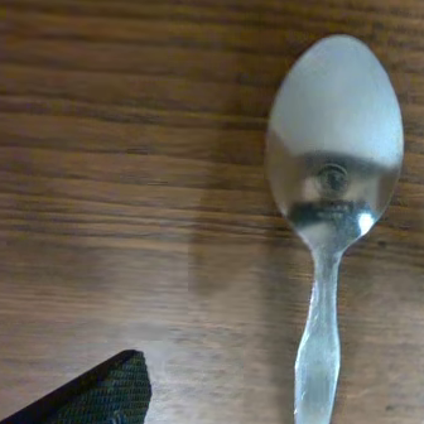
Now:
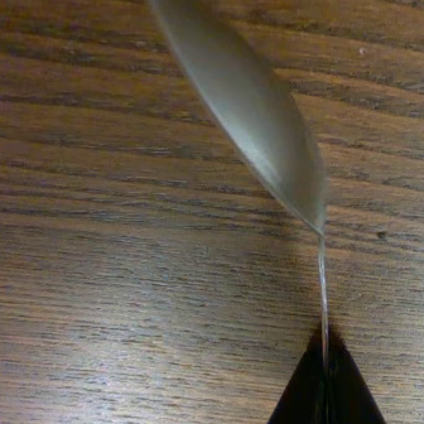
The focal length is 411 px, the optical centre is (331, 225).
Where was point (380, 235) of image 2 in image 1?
[380, 243]
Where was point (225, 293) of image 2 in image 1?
[258, 295]
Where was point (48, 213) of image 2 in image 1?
[122, 236]
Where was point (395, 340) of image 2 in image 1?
[398, 331]
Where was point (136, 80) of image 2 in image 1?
[191, 133]
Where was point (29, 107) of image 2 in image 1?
[112, 157]
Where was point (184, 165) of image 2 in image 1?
[226, 195]
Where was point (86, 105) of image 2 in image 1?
[154, 153]
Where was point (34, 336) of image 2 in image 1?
[105, 337]
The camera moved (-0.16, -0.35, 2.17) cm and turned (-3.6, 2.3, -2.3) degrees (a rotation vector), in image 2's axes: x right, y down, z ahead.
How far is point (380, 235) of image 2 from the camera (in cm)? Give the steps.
Same point in image 1: (380, 243)
Lens distortion: small
Corrected for the turn = (380, 243) rotated by (3.6, -2.3, 2.3) degrees = (363, 219)
Parallax in x = 363 - 380 = -17 px
Pixels from centre = 363 - 331 = 32 px
Depth = (focal length · move right - pixels from centre · move ahead) / parallax = (411 · (-0.16) - 32 · 2.17) / (-17) = (-65.76 - 69.44) / (-17) = -135.2 / (-17) = 8.0 cm
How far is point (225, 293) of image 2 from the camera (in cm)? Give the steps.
Same point in image 1: (258, 295)
Lens distortion: small
Corrected for the turn = (258, 295) rotated by (3.6, -2.3, 2.3) degrees = (239, 266)
Parallax in y = 266 - 293 = -27 px
Pixels from centre = 266 - 225 = 41 px
Depth = (focal length · move down - pixels from centre · move ahead) / parallax = (411 · (-0.35) - 41 · 2.17) / (-27) = (-143.85 - 88.97) / (-27) = -232.82 / (-27) = 8.6 cm
